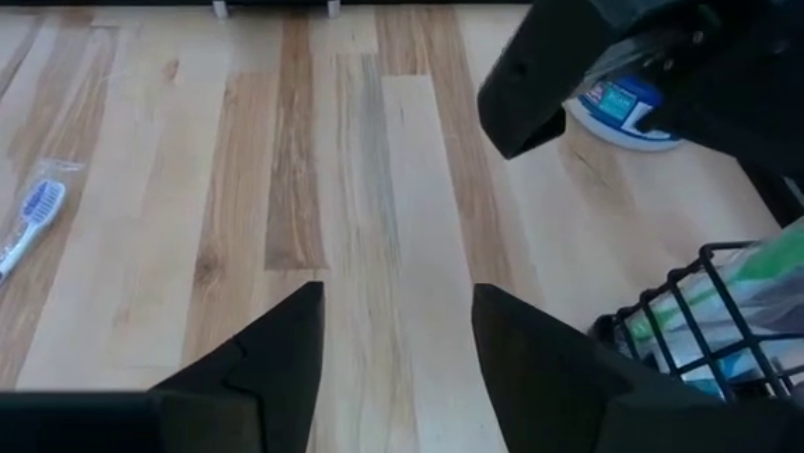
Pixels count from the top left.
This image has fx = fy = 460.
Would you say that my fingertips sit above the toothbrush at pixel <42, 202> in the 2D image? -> No.
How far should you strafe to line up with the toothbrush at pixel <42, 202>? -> Left 8.5 inches.
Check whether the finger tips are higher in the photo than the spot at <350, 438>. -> Yes.
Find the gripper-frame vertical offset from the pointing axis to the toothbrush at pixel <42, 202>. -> Down 1.4 inches.
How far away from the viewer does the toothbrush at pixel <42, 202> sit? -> About 11.5 inches.
